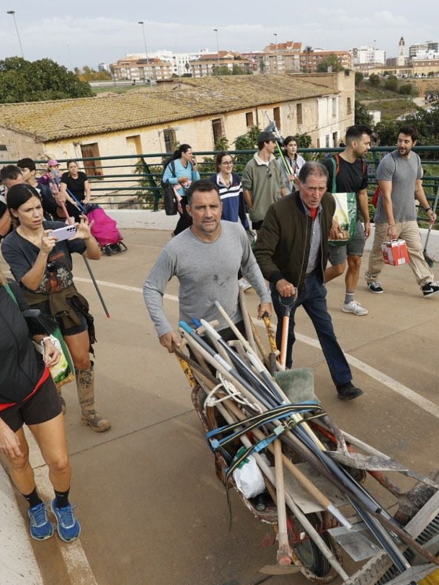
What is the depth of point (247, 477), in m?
2.645
